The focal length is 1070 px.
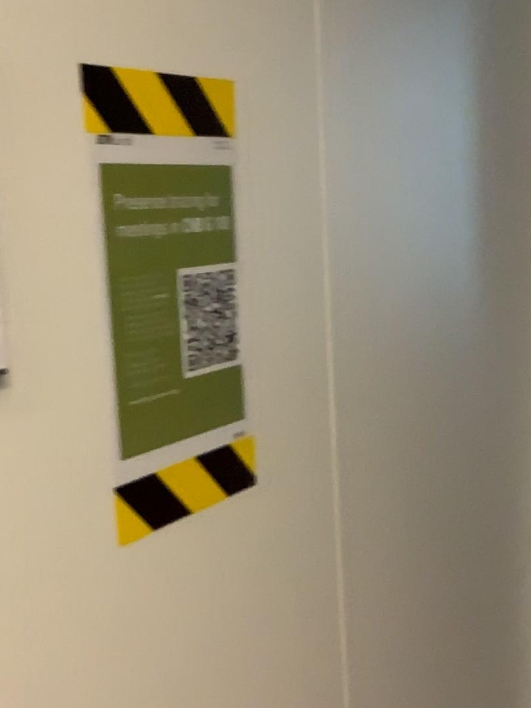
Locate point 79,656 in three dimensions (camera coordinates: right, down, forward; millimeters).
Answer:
(-141, 230, 798)

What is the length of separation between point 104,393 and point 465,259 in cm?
79

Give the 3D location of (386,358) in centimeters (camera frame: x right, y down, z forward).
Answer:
(14, 1, 127)

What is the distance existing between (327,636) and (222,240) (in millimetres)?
462

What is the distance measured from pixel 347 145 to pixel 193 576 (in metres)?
0.50

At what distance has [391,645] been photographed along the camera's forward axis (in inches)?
51.0

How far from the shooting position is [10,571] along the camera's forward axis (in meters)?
0.73

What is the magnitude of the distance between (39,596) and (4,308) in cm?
21

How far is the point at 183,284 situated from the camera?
91 cm

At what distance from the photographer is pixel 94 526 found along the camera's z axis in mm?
812

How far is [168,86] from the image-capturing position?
89 cm

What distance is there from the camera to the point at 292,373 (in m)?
1.07

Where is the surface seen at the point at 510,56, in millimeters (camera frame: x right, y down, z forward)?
(361, -439, 1618)

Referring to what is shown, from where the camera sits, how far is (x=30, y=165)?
0.75m

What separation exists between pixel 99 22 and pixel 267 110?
25 cm

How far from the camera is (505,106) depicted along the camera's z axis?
1604 mm

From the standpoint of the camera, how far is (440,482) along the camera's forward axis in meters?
1.42
